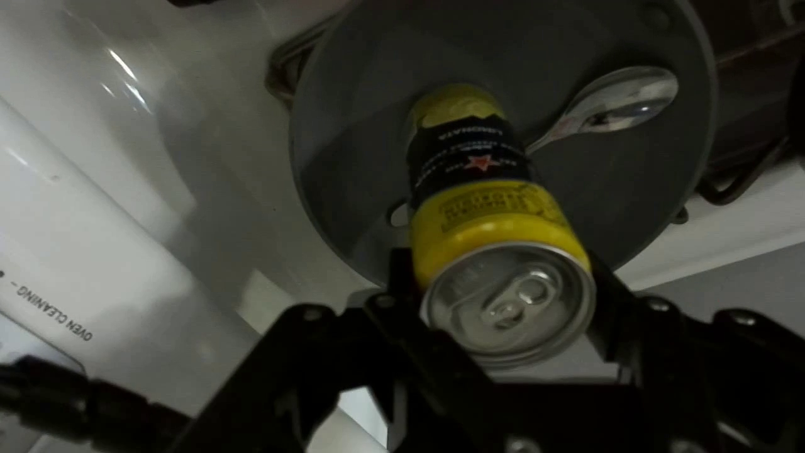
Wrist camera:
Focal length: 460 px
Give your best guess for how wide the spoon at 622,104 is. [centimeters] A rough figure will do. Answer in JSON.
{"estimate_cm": 3}
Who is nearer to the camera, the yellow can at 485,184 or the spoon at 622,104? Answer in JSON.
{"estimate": "yellow can"}
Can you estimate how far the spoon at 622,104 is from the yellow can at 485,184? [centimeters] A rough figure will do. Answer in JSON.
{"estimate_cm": 13}
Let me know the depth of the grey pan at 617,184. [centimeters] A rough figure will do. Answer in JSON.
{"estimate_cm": 27}
